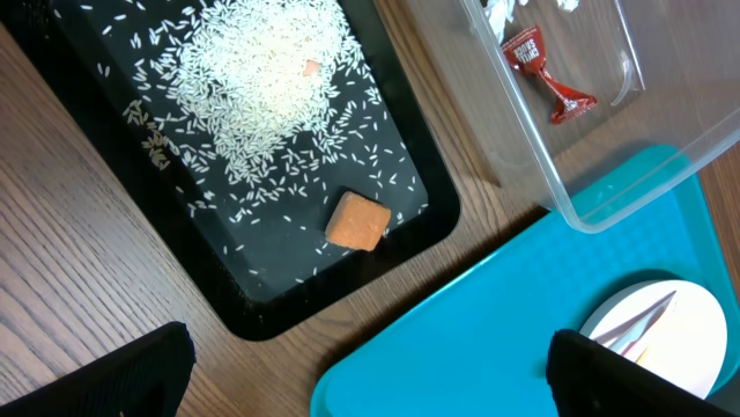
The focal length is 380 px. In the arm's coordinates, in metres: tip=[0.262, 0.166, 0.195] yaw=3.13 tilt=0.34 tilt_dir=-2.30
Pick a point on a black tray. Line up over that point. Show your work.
Black tray: at (266, 284)
Where the gripper would land: (310, 202)
Error right in the picture ~ -0.035 m
Error up in the picture ~ -0.064 m
Picture right, in the arm's axes = (cos(yaw), sin(yaw)) = (cos(3.13), sin(3.13)) = (-1.000, 0.012)
Picture up, in the arm's axes = (-sin(yaw), cos(yaw)) = (-0.012, -1.000)
Move = error right * picture right + error up * picture up = -0.035 * (-1.000, 0.012) + (-0.064) * (-0.012, -1.000) = (0.036, 0.064) m
Target = tip + move = (0.262, 0.166) + (0.036, 0.064) = (0.298, 0.230) m
Distance to move = sqrt(0.036**2 + 0.064**2) = 0.073 m
Lined up before moving (within 0.02 m)? 0.073 >= 0.02, so no
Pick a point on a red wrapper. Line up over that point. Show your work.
Red wrapper: at (525, 56)
Where the gripper would land: (310, 202)
Error right in the picture ~ 0.160 m
Error up in the picture ~ 0.110 m
Picture right, in the arm's axes = (cos(yaw), sin(yaw)) = (cos(3.13), sin(3.13)) = (-1.000, 0.012)
Picture up, in the arm's axes = (-sin(yaw), cos(yaw)) = (-0.012, -1.000)
Move = error right * picture right + error up * picture up = 0.160 * (-1.000, 0.012) + 0.110 * (-0.012, -1.000) = (-0.161, -0.108) m
Target = tip + move = (0.262, 0.166) + (-0.161, -0.108) = (0.101, 0.058) m
Distance to move = sqrt((-0.161)**2 + (-0.108)**2) = 0.194 m
Lined up before moving (within 0.02 m)? 0.194 >= 0.02, so no
